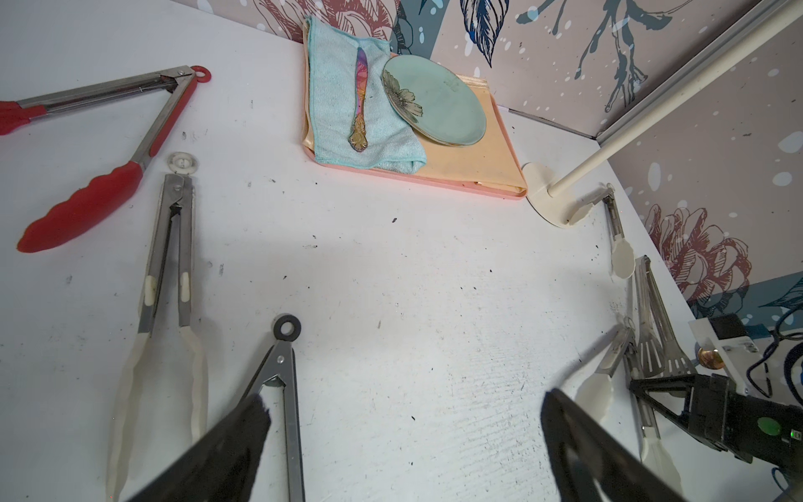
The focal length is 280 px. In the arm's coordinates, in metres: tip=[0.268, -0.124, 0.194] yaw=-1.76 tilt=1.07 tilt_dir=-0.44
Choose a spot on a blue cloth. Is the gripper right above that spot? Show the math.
Blue cloth: pixel (394, 152)
Where the gripper would land: (311, 419)
Offset right in the picture ~ 0.054 m
Offset up in the picture ~ 0.280 m
Picture right, in the arm's axes = (cos(yaw), sin(yaw)) = (cos(-1.76), sin(-1.76)) = (-0.188, -0.982)
Picture up, in the arm's axes = (-sin(yaw), cos(yaw)) = (0.982, -0.188)
Move = offset right * picture right + offset up * picture up = 0.054 * (-0.188, -0.982) + 0.280 * (0.982, -0.188) = (0.265, -0.106) m
Target = tip + move = (0.268, -0.124) + (0.265, -0.106) = (0.533, -0.230) m
Distance to move = sqrt(0.265**2 + (-0.106)**2) = 0.285 m
Lined up (within 0.02 m)? 0.285 >= 0.02, so no
